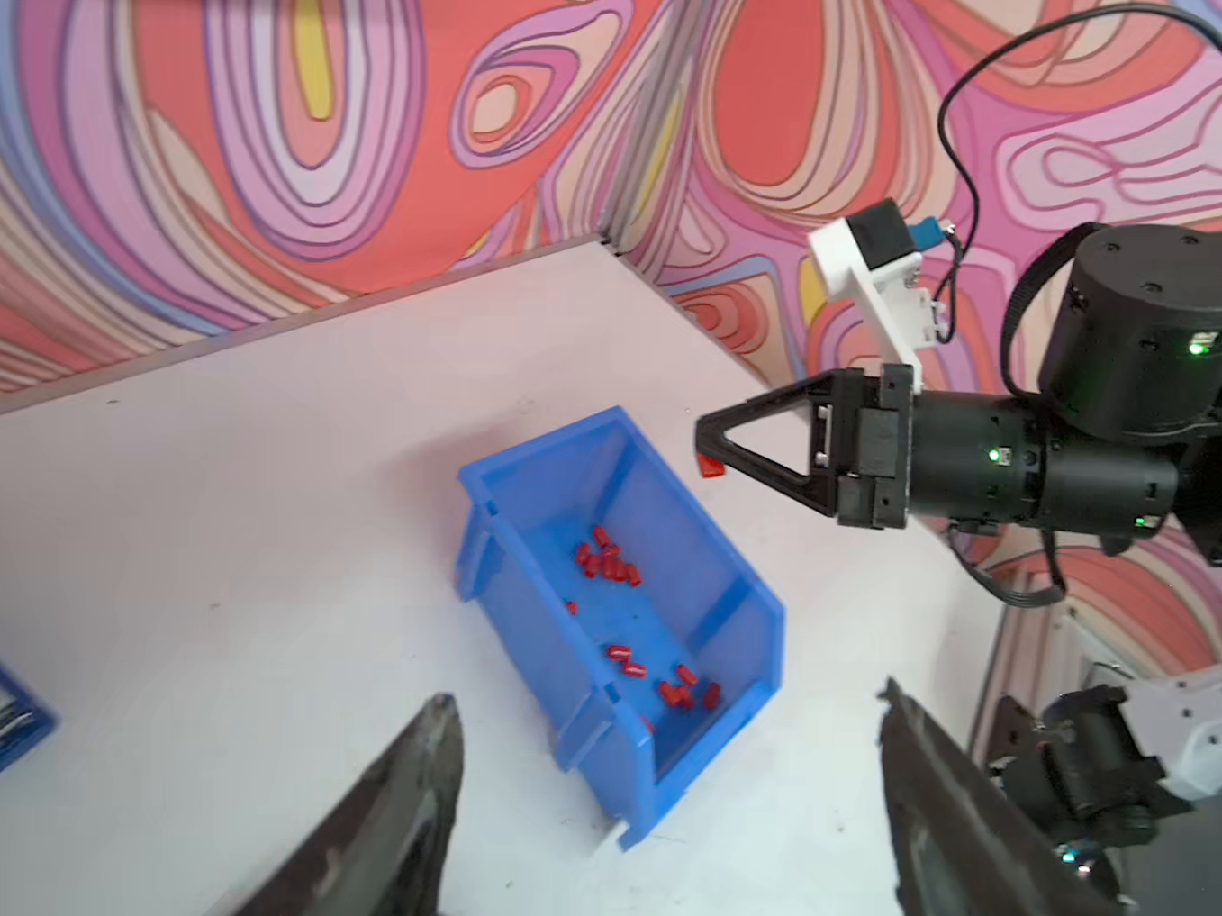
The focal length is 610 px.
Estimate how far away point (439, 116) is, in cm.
62.5
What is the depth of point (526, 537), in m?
0.529
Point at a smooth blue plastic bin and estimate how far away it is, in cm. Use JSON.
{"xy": [585, 476], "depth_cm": 53.8}
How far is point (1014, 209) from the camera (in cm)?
64.9
